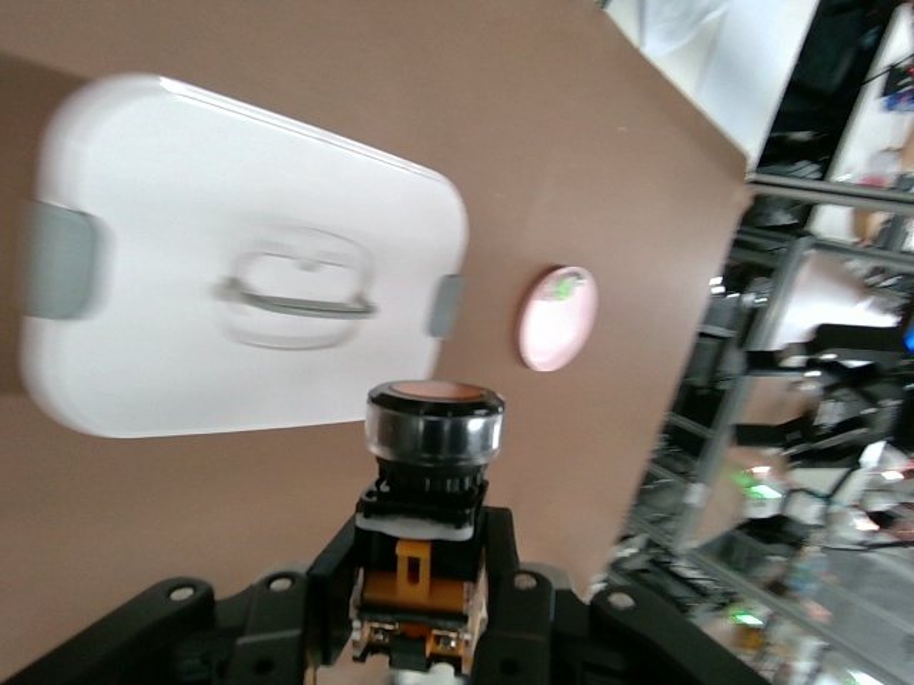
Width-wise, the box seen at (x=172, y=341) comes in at 326 millimeters.
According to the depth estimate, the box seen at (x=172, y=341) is 375 millimeters from the camera.
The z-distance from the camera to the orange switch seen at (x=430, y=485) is 131 millimeters.
